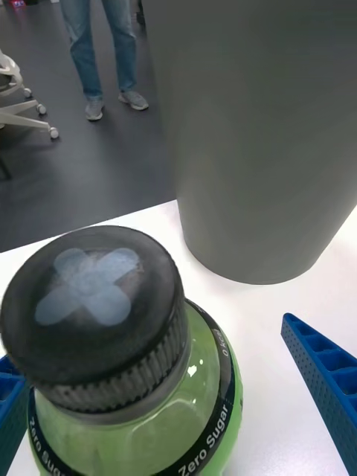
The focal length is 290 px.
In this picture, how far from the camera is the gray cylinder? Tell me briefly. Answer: It's about 14.3 centimetres away.
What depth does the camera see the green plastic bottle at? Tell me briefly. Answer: About 4.4 centimetres.
